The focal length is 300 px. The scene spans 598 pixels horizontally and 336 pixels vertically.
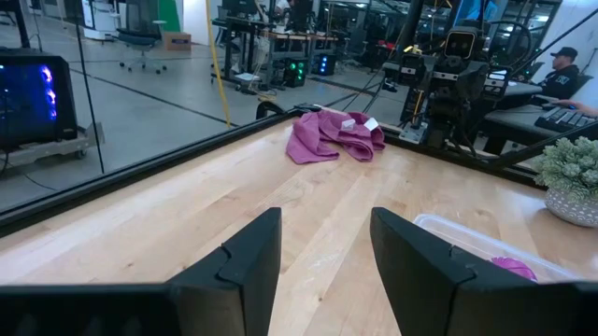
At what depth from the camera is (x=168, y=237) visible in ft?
1.102

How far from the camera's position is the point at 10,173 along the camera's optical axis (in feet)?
5.589

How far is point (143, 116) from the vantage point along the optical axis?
2.641 meters

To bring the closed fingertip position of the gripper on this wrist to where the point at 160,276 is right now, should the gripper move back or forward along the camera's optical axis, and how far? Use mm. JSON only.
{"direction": "forward", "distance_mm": 177}

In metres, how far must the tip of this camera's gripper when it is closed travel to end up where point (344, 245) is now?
0.274

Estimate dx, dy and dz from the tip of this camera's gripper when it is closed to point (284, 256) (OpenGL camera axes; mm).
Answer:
(-29, -77, -229)

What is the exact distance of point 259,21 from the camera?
361.0cm

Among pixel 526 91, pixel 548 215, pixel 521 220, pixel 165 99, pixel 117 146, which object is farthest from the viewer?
pixel 165 99

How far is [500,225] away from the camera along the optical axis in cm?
47.8

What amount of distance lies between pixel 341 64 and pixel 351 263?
15.493ft

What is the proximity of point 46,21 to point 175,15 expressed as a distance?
1664 millimetres

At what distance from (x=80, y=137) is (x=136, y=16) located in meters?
2.741

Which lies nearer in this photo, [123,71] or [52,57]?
[52,57]

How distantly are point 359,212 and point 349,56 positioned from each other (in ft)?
15.173

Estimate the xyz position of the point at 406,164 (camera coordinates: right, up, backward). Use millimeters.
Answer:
(226, 13, -648)

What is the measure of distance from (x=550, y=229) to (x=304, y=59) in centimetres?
395.2

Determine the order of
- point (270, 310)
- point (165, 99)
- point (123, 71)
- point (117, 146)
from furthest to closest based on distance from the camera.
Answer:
point (123, 71) > point (165, 99) > point (117, 146) > point (270, 310)

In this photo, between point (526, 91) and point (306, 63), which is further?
point (306, 63)

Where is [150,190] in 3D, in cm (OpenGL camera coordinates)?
(-20.5, -2.7, -41.0)

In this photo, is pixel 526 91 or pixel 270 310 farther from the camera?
pixel 526 91

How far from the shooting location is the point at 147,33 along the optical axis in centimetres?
395.8

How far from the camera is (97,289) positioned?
0.034 metres

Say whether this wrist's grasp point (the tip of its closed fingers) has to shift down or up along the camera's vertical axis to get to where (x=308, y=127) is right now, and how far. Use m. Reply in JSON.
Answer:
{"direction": "up", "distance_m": 0.115}

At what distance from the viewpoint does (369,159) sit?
0.629 meters

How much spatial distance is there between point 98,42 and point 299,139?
5263mm

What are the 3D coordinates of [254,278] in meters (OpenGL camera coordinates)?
(-0.010, -0.024, -0.067)

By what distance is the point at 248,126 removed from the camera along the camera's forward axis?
25.66 inches
